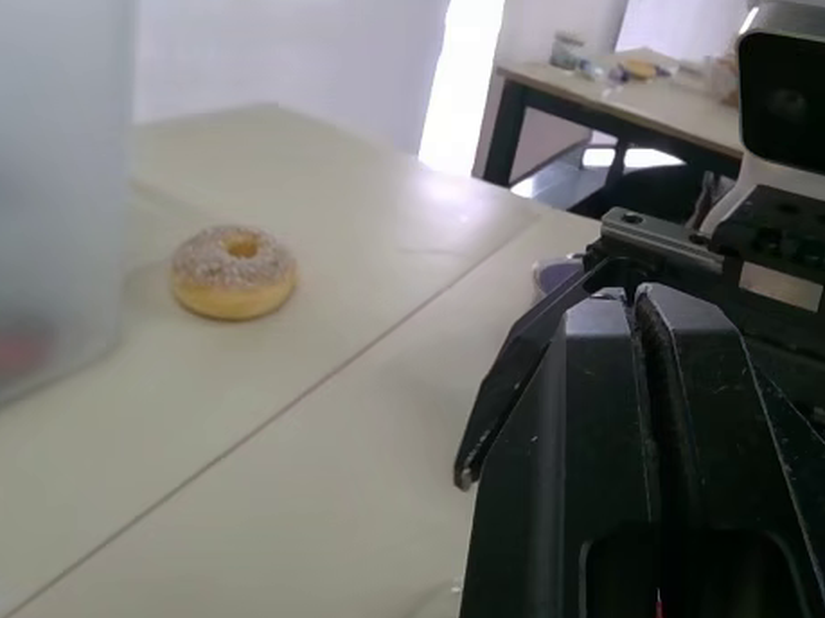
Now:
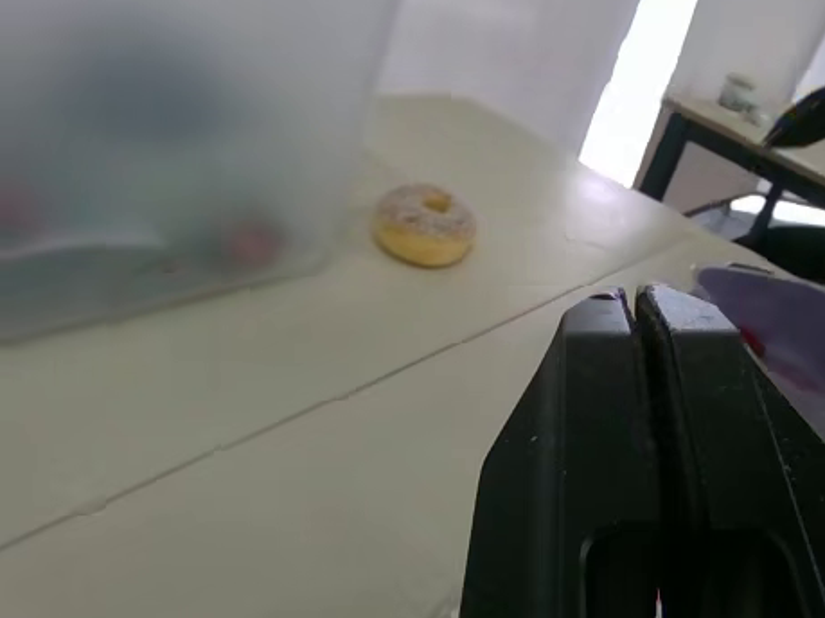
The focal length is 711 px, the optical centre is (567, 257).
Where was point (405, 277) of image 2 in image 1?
[220, 338]
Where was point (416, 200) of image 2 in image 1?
[216, 247]
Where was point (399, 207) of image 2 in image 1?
[197, 260]
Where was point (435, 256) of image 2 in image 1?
[250, 306]
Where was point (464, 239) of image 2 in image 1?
[283, 281]
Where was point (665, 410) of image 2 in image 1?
on the gripper
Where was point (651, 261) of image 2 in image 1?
[500, 254]
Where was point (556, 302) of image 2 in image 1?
[404, 326]
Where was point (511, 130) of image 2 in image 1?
[330, 134]
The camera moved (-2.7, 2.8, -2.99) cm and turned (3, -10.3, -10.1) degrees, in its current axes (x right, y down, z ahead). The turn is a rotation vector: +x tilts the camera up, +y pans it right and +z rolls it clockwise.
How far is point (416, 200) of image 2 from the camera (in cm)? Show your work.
In image 1: (216, 247)
Lens distortion: small
With the camera's turn undone = (216, 247) rotated by (-3, 10.3, 10.1) degrees = (367, 237)
Parallax in x = 367 - 416 = -49 px
Pixels from centre = 367 - 567 = -200 px
Depth = (focal length · move right - pixels from centre · move ahead) / parallax = (711 · (-2.7) - (-200) · (-2.99)) / (-49) = (-1919.7 - 598) / (-49) = -2517.7 / (-49) = 51.4 cm
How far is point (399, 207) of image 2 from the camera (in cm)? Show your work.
In image 1: (197, 260)
Lens distortion: small
With the camera's turn undone = (197, 260) rotated by (-3, 10.3, 10.1) degrees = (348, 246)
Parallax in x = 348 - 399 = -51 px
Pixels from centre = 348 - 567 = -219 px
Depth = (focal length · move right - pixels from centre · move ahead) / parallax = (711 · (-2.7) - (-219) · (-2.99)) / (-51) = (-1919.7 - 654.81) / (-51) = -2574.51 / (-51) = 50.5 cm
